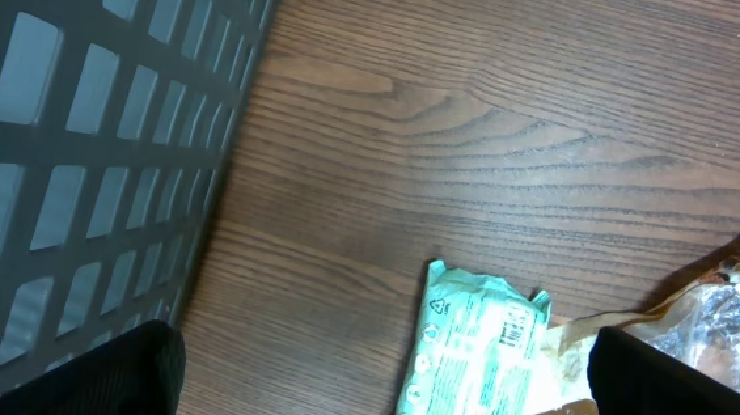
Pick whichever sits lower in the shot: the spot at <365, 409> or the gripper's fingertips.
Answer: The spot at <365, 409>
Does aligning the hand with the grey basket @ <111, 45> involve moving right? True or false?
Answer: False
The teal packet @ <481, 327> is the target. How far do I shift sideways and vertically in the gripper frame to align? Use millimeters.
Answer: Right 62 mm, down 113 mm
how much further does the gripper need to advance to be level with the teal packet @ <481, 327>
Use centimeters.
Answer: About 12.5 cm
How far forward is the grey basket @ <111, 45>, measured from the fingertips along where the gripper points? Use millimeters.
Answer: About 66 mm
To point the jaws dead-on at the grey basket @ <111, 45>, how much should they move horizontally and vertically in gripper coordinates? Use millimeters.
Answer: Left 82 mm, up 57 mm
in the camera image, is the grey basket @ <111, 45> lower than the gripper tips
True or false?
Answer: False
